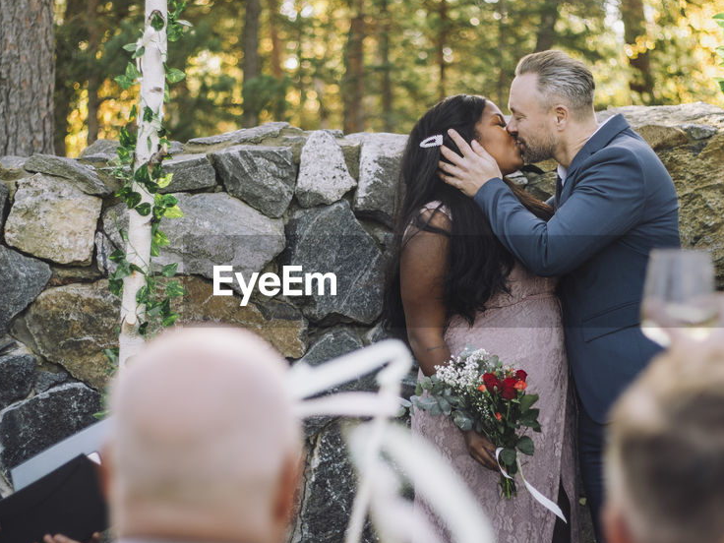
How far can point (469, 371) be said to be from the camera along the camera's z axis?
295 cm

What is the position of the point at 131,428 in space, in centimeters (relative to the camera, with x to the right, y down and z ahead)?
(-22, 15, 107)

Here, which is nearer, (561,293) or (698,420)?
(698,420)

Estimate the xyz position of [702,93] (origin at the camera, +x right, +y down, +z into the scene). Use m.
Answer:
(4.03, -2.10, 12.97)

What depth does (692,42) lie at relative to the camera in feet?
41.6

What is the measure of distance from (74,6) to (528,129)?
28.6 ft

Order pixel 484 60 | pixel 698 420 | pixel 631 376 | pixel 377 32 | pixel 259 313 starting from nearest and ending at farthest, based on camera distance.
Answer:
pixel 698 420, pixel 631 376, pixel 259 313, pixel 484 60, pixel 377 32

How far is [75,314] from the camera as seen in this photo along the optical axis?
12.2 feet

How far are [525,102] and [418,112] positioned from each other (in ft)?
37.0

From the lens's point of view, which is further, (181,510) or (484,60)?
(484,60)

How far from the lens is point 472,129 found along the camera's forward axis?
3.18 m

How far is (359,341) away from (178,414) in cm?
282

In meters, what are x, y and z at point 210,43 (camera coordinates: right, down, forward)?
(-1.33, -2.00, 9.66)

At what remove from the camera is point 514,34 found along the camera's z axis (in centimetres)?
1227

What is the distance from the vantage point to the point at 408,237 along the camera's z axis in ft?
10.1

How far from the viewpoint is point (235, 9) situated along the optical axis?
1404 cm

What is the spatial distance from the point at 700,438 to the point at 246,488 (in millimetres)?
444

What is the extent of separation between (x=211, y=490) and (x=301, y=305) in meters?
2.78

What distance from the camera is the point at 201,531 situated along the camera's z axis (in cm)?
107

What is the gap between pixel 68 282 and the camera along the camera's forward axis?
12.3 feet

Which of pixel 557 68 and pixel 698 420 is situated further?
pixel 557 68

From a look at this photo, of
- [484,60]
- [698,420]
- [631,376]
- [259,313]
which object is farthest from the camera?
[484,60]

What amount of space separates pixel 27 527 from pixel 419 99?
12.8 m
